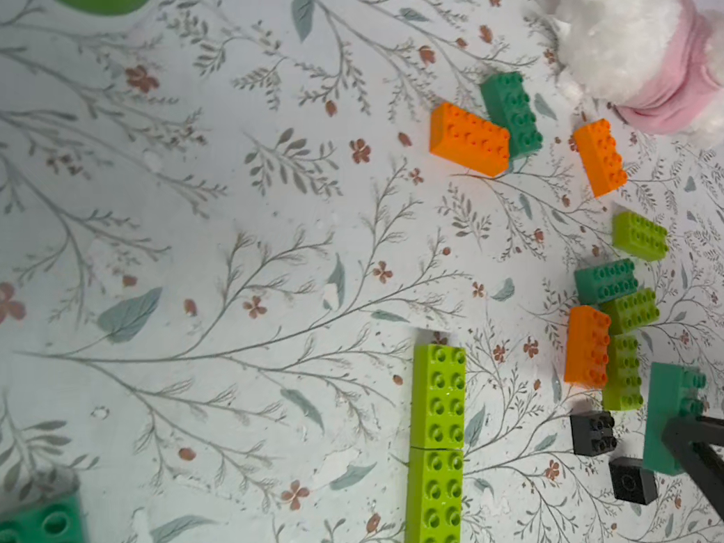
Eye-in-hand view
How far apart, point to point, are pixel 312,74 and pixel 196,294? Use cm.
15.5 cm.

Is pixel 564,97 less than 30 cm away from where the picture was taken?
No.

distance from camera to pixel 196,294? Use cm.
27.7 cm.

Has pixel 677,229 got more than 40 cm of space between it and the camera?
Yes.

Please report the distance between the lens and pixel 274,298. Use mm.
292 mm.

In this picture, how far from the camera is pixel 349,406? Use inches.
11.7 in.

